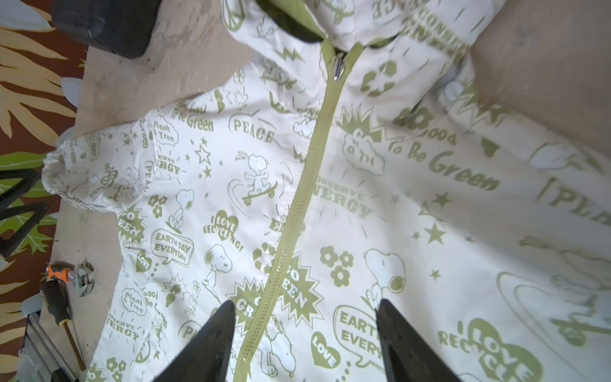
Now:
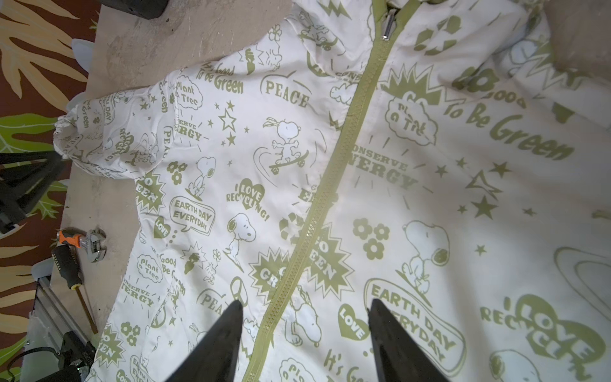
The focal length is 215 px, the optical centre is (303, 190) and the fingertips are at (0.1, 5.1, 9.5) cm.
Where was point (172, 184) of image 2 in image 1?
[153, 218]
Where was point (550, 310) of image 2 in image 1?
[495, 333]
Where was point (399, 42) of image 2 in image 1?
[349, 82]
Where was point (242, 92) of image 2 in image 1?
[213, 130]
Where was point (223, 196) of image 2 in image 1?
[201, 228]
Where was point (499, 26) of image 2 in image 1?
[428, 70]
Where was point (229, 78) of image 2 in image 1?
[200, 117]
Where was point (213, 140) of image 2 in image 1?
[191, 173]
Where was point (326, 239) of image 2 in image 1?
[297, 267]
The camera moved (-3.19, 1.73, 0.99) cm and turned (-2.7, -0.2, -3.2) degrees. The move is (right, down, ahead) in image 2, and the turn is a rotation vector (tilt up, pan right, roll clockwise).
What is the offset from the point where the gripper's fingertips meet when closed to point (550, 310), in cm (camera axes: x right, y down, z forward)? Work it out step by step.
Match in image 1: (495, 333)
Lens distortion: small
Without the rotation = (495, 333) rotated by (2.7, 0.2, 3.2) degrees = (483, 329)
Shift in x = 483 - 550 = -67 px
Pixels from centre = 483 - 303 = 180 px
Depth = (focal length · move right - pixels from centre · move ahead) / shift = (215 · (-3.19) - 180 · 0.99) / (-67) = (-685.85 - 178.2) / (-67) = -864.05 / (-67) = 12.9 cm
Right of the camera ≈ 14.9 cm
Down from the camera ≈ 6.8 cm
Offset = (right, down, depth) - fingertips = (14.9, 6.8, 12.9) - (0.1, 5.1, 9.5) = (14.8, 1.7, 3.4) cm
Is that point where the fingertips would close? no
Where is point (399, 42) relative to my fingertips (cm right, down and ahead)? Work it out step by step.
Match in image 1: (349, 82)
Lens distortion: small
Without the rotation = (349, 82) rotated by (2.7, 0.2, 3.2) degrees = (357, 72)
Shift in x = 357 - 399 = -42 px
Pixels from centre = 357 - 303 = 54 px
Depth = (focal length · move right - pixels from centre · move ahead) / shift = (215 · (-3.19) - 54 · 0.99) / (-42) = (-685.85 - 53.46) / (-42) = -739.31 / (-42) = 17.6 cm
Right of the camera ≈ 7.9 cm
Down from the camera ≈ -11.4 cm
Offset = (right, down, depth) - fingertips = (7.9, -11.4, 17.6) - (0.1, 5.1, 9.5) = (7.8, -16.5, 8.1) cm
Is that point where the fingertips would close? no
